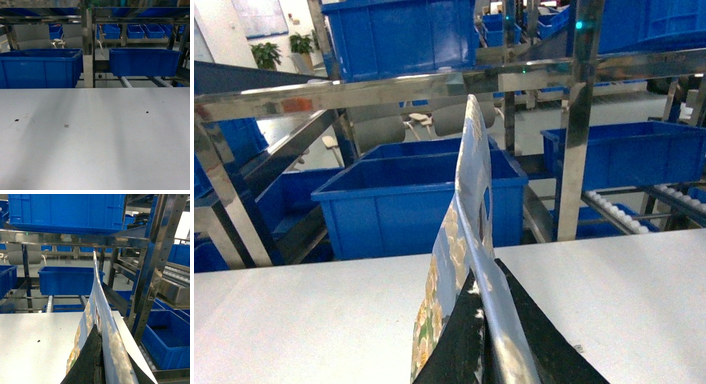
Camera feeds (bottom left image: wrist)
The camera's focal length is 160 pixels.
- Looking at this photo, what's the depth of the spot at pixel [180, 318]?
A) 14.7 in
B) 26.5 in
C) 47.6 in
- C
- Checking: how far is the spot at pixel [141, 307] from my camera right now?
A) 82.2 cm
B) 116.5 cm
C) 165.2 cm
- A
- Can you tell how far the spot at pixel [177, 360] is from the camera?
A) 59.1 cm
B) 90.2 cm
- B
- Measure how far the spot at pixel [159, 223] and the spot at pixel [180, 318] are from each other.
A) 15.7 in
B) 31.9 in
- B
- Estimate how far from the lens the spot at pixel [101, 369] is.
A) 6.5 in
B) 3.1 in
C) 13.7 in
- B
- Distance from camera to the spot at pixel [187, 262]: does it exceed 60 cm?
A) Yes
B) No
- A
